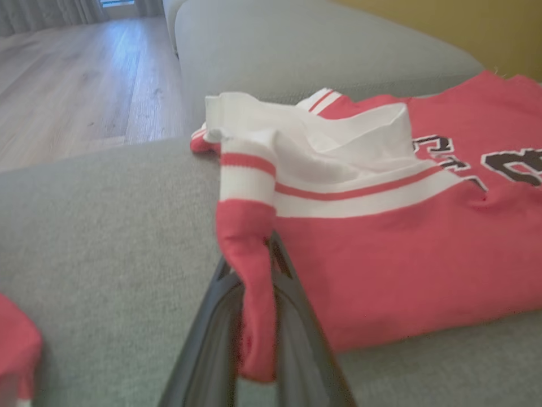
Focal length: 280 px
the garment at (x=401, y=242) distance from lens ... 13.0 centimeters
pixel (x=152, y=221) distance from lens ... 16.5 centimeters
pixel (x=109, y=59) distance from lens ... 172.1 centimeters
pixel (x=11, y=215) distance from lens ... 17.6 centimeters
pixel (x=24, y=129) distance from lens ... 104.5 centimeters
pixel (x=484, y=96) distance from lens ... 29.1 centimeters
